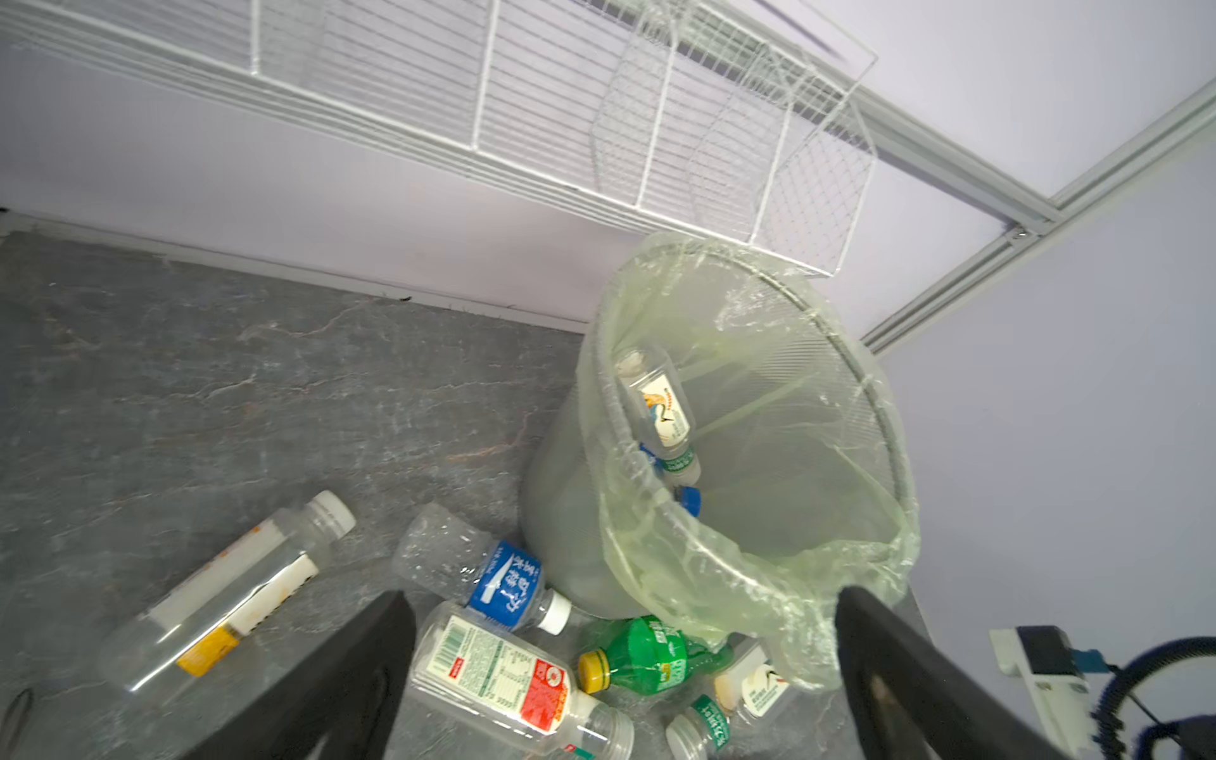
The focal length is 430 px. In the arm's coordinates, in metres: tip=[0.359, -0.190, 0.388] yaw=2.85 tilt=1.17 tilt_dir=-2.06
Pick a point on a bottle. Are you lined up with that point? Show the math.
Bottle: at (171, 645)
Going straight down, the gripper lands at: (436, 694)
Offset right in the image ≈ -0.170 m
Offset up in the image ≈ 0.022 m
Image right, in the arm's axes = (cos(yaw), sin(yaw)) = (cos(2.85), sin(2.85)) = (-0.958, 0.287)
Image up, in the arm's axes = (-sin(yaw), cos(yaw)) = (-0.287, -0.958)
Move = offset right × image right + offset up × image up = -0.170 × (-0.958, 0.287) + 0.022 × (-0.287, -0.958) = (0.157, -0.070) m
Goal = tip + move = (0.359, -0.190) + (0.157, -0.070) = (0.516, -0.260) m
Length of the move = √(0.157² + (-0.070)²) = 0.172 m
Lined up (within 0.02 m)? 0.172 ≥ 0.02, so no
